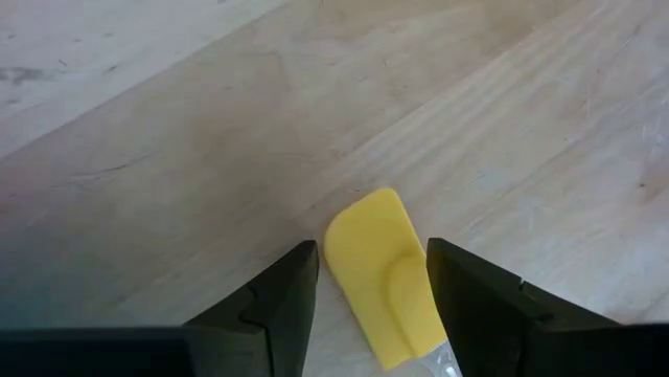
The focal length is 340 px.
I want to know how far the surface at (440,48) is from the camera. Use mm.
approx. 106 mm
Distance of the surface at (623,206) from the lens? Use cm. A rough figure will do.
approx. 14 cm
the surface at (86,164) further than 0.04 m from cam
yes
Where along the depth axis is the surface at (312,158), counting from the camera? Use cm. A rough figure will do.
approx. 10 cm
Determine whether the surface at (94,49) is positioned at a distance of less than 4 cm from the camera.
no
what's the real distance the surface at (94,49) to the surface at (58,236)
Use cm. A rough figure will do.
approx. 5 cm
